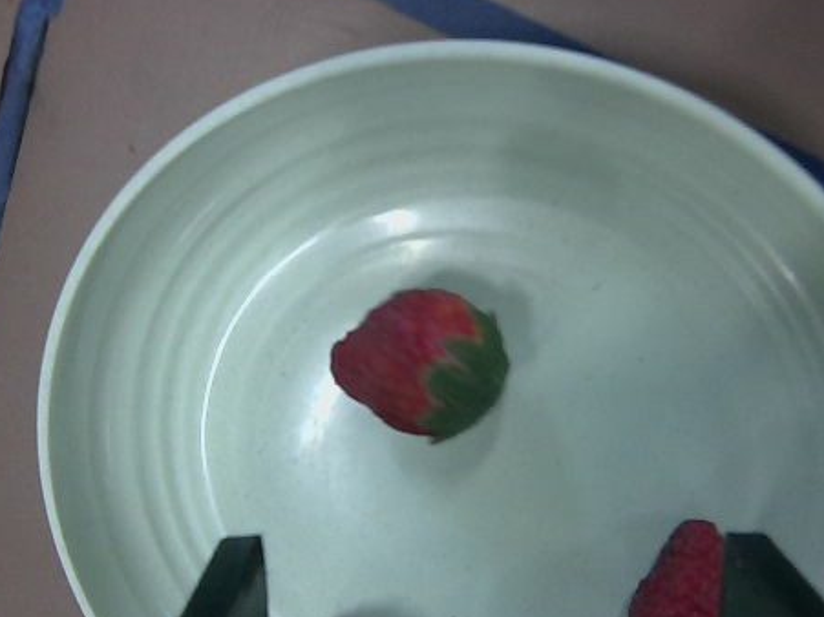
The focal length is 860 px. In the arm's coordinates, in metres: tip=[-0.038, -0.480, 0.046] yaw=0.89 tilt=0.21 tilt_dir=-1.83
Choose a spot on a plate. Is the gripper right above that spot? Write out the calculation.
Plate: at (105, 329)
Spot straight below the gripper: (519, 475)
Offset right in the picture ≈ -0.094 m
Offset up in the picture ≈ 0.035 m
Picture right, in the arm's axes = (cos(yaw), sin(yaw)) = (cos(0.89), sin(0.89)) = (0.629, 0.777)
Picture up, in the arm's axes = (-sin(yaw), cos(yaw)) = (-0.777, 0.629)
Move = offset right · picture right + offset up · picture up = -0.094 · (0.629, 0.777) + 0.035 · (-0.777, 0.629) = (-0.086, -0.051) m
Target = tip + move = (-0.038, -0.480) + (-0.086, -0.051) = (-0.124, -0.531) m
Length of the move = √((-0.086)² + (-0.051)²) = 0.100 m
Lined up (within 0.02 m)? 0.100 ≥ 0.02, so no
